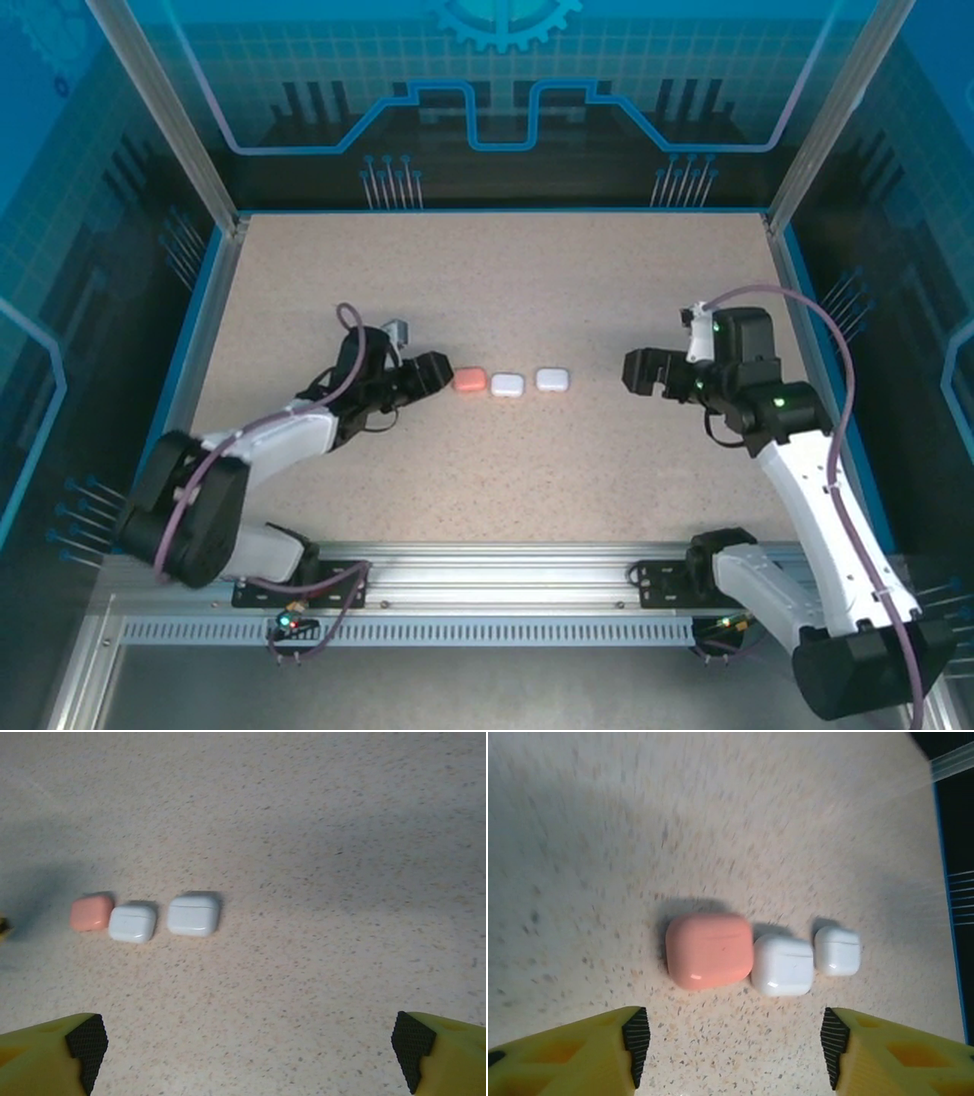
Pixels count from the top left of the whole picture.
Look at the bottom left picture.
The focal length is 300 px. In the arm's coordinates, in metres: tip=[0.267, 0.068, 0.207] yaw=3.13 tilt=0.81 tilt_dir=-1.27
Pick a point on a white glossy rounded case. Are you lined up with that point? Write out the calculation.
White glossy rounded case: pixel (133, 921)
Spot straight below the gripper: (313, 1014)
Offset right in the picture ~ -0.194 m
Offset up in the picture ~ 0.103 m
Picture right, in the arm's axes = (cos(yaw), sin(yaw)) = (cos(3.13), sin(3.13)) = (-1.000, 0.012)
Picture up, in the arm's axes = (-sin(yaw), cos(yaw)) = (-0.012, -1.000)
Move = offset right * picture right + offset up * picture up = -0.194 * (-1.000, 0.012) + 0.103 * (-0.012, -1.000) = (0.193, -0.105) m
New position = tip + move = (0.267, 0.068) + (0.193, -0.105) = (0.460, -0.037) m
Distance to move = sqrt(0.193**2 + (-0.105)**2) = 0.220 m
Lined up (within 0.02 m)? 0.220 >= 0.02, so no
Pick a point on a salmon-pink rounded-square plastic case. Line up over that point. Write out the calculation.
Salmon-pink rounded-square plastic case: pixel (92, 913)
Spot straight below the gripper: (313, 1014)
Offset right in the picture ~ -0.256 m
Offset up in the picture ~ 0.118 m
Picture right, in the arm's axes = (cos(yaw), sin(yaw)) = (cos(3.13), sin(3.13)) = (-1.000, 0.012)
Picture up, in the arm's axes = (-sin(yaw), cos(yaw)) = (-0.012, -1.000)
Move = offset right * picture right + offset up * picture up = -0.256 * (-1.000, 0.012) + 0.118 * (-0.012, -1.000) = (0.255, -0.121) m
New position = tip + move = (0.267, 0.068) + (0.255, -0.121) = (0.522, -0.053) m
Distance to move = sqrt(0.255**2 + (-0.121)**2) = 0.282 m
Lined up before the move (within 0.02 m)? 0.282 >= 0.02, so no
